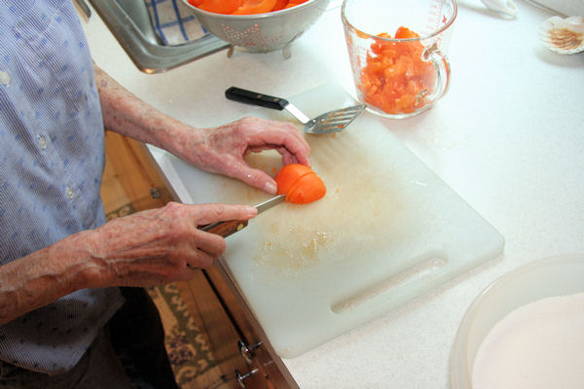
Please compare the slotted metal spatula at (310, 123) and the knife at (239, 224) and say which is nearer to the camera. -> knife
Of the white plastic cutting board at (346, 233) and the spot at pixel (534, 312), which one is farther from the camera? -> white plastic cutting board at (346, 233)
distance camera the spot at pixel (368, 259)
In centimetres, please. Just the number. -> 81.9
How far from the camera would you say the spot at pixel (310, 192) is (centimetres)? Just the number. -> 87.0
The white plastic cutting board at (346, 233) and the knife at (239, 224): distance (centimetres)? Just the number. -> 13.2
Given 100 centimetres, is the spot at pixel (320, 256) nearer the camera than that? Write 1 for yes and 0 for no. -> 1
